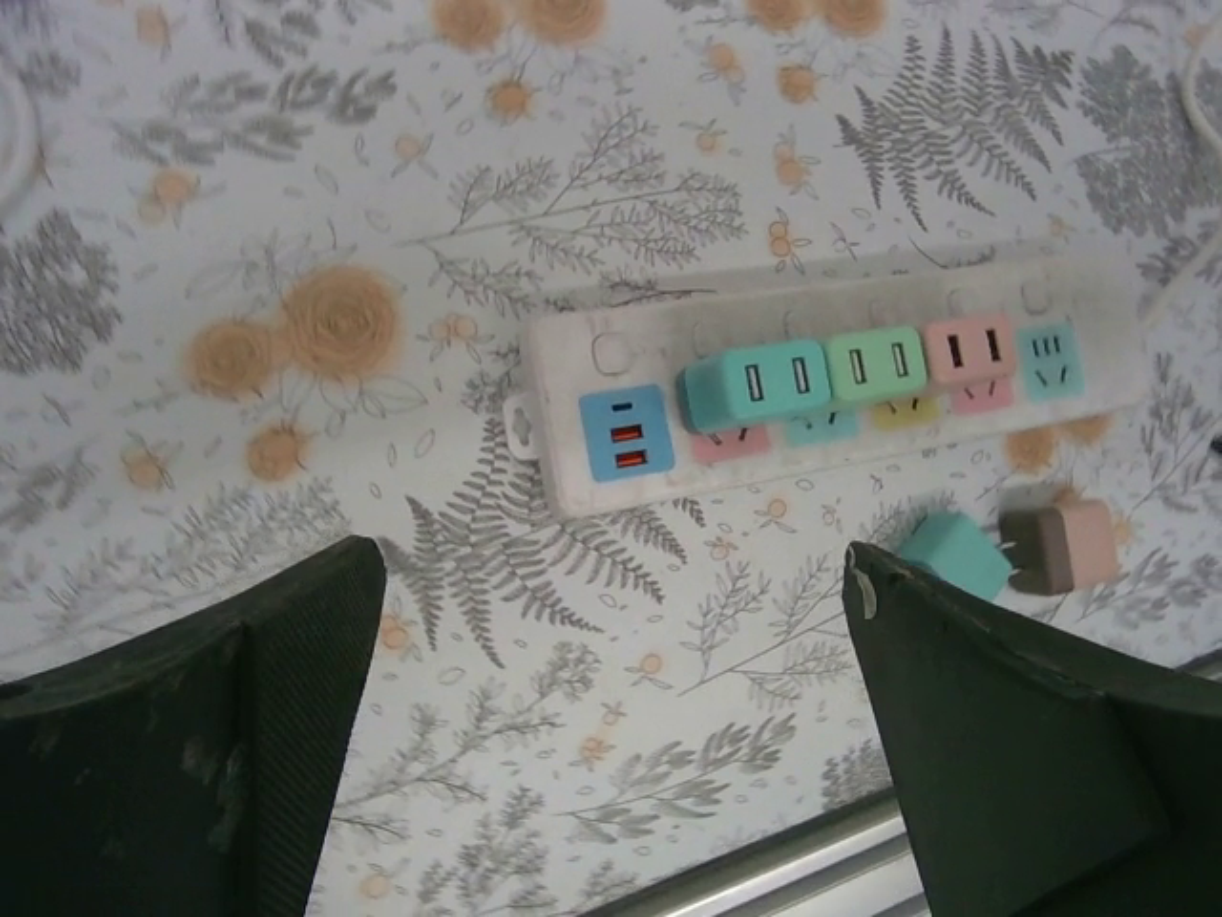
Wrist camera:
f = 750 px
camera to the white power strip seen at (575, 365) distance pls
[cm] I'd estimate 28.5 cm.
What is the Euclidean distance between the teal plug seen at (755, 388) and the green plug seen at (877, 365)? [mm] Just about 50 mm.
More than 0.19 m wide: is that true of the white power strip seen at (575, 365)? Nope
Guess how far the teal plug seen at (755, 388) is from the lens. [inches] 10.0 in, roughly.
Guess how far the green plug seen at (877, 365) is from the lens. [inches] The depth is 10.6 in.
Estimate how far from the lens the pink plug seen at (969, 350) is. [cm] The pink plug seen at (969, 350) sits about 27.9 cm away.
